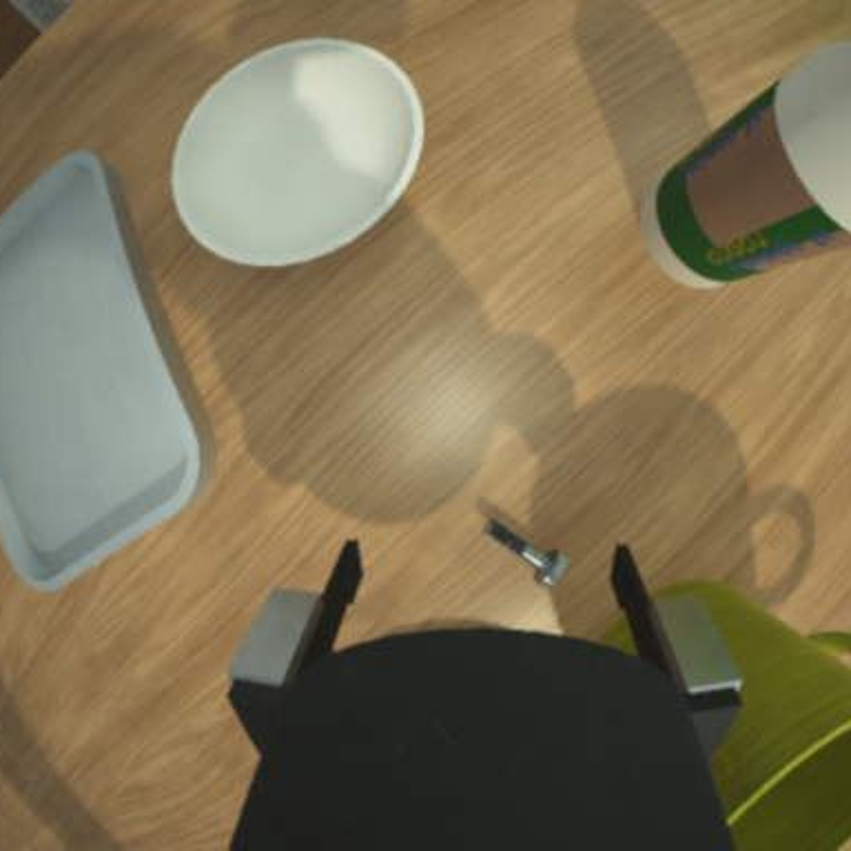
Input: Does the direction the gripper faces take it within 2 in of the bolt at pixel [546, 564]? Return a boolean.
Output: true
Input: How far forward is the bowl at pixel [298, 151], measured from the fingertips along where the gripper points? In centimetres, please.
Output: 5.5 cm
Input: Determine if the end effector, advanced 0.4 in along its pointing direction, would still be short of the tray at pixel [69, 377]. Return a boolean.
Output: true
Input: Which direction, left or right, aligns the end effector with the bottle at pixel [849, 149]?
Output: right
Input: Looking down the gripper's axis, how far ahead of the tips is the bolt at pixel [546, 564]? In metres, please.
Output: 0.018 m
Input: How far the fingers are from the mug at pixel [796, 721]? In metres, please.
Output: 0.101 m
